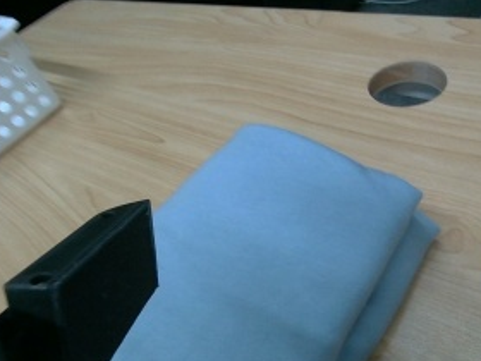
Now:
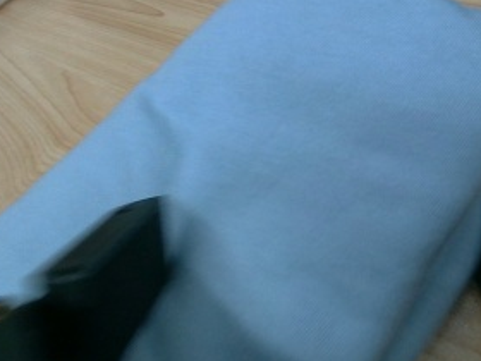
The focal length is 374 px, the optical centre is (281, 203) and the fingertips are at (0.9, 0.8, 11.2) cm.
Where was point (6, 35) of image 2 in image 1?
[36, 156]
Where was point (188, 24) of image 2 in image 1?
[184, 150]
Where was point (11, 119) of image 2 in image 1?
[45, 227]
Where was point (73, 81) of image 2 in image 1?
[94, 196]
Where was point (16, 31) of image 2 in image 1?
[44, 153]
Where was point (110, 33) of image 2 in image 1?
[123, 156]
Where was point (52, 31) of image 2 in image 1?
[75, 154]
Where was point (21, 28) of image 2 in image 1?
[49, 150]
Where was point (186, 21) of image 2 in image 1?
[182, 148]
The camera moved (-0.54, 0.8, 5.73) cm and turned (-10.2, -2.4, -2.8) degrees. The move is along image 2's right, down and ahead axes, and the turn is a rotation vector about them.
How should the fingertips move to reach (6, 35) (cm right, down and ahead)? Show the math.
Match in image 1: (36, 156)
Lens distortion: small
Without the rotation = (36, 156) rotated by (10.2, 2.4, 2.8) degrees = (52, 76)
Shift in x = 52 - 6 = 46 px
Pixels from centre = 52 - 281 = -229 px
Depth = (focal length * move right - pixels from centre * move ahead) / shift = (374 * (-0.54) - (-229) * 5.73) / 46 = (-201.96 - (-1312.17)) / 46 = 1110.21 / 46 = 24.1 cm
Right of the camera: about -18.0 cm
Down from the camera: about -11.0 cm
From the fingertips = (right, down, depth) - fingertips = (-18.0, -11.0, 24.1) - (0.9, 0.8, 11.2) = (-18.9, -11.8, 12.9) cm
Between the fingers? no
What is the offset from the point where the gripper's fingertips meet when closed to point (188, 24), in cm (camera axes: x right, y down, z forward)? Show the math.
Match in image 1: (184, 150)
Lens distortion: small
Without the rotation = (184, 150) rotated by (10.2, 2.4, 2.8) degrees = (201, 76)
Shift in y = 76 - 24 = 52 px
Pixels from centre = 76 - 203 = -127 px
Depth = (focal length * move down - pixels from centre * move ahead) / shift = (374 * 0.8 - (-127) * 5.73) / 52 = (299.2 - (-727.71)) / 52 = 1026.91 / 52 = 19.7 cm
Right of the camera = (x - centre x) * depth / focal length = (188 - 281) * 19.7 / 374 = -4.9 cm
Down from the camera = (y - centre y) * depth / focal length = (24 - 203) * 19.7 / 374 = -9.4 cm
From the fingertips = (right, down, depth) - fingertips = (-4.9, -9.4, 19.7) - (0.9, 0.8, 11.2) = (-5.8, -10.2, 8.5) cm
Between the fingers? no
